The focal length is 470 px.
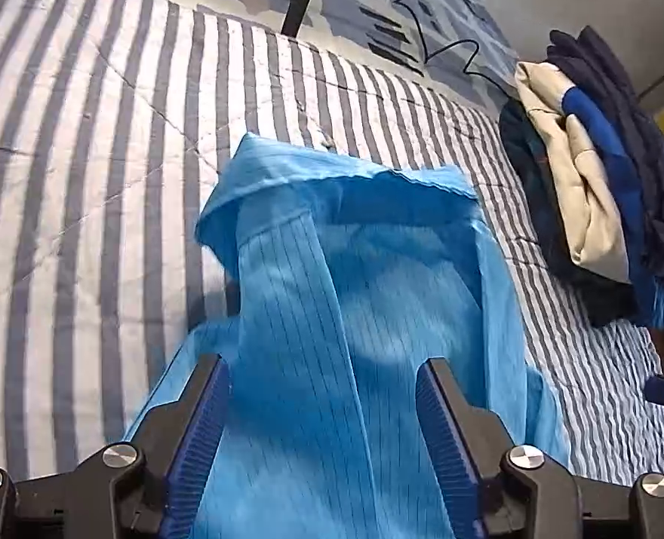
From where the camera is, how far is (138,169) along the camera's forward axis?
237 mm

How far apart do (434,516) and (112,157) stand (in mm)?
265

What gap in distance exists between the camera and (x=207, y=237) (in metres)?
0.209

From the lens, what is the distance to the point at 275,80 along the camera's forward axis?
0.338 meters

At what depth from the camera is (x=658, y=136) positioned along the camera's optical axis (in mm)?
413

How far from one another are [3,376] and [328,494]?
153mm

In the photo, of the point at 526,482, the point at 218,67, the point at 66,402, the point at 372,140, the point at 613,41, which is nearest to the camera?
the point at 526,482

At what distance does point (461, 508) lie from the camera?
7.7 cm

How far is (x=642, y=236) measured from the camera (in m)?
0.392

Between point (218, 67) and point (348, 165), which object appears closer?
point (348, 165)

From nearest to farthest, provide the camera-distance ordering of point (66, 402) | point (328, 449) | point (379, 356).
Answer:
point (66, 402)
point (328, 449)
point (379, 356)

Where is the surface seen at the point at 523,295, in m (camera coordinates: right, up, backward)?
(0.175, -0.024, -0.400)

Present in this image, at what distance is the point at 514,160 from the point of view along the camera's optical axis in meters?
0.518

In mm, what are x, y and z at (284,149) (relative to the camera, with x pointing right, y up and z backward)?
(-23, 58, -218)

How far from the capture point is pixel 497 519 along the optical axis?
0.068 meters

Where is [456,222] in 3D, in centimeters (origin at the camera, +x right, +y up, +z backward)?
(7.7, 2.9, -28.0)

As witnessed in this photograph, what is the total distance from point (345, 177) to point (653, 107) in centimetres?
238.6

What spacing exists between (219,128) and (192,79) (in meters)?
0.045

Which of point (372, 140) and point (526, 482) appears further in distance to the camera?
point (372, 140)

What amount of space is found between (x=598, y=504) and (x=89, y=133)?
0.887ft

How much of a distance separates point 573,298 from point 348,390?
371mm

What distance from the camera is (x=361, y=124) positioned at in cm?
37.6

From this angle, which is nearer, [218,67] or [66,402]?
[66,402]
